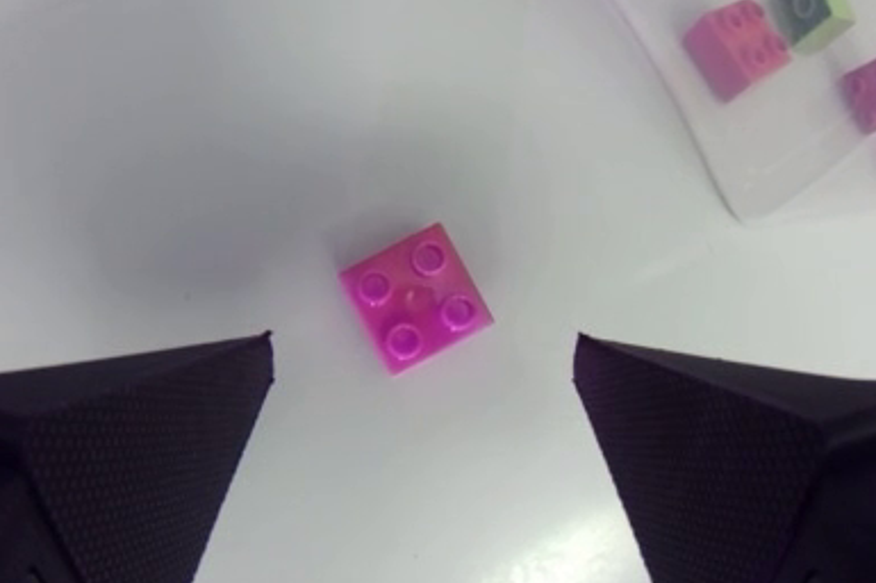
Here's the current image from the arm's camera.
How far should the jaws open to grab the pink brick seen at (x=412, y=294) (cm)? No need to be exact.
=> 3 cm
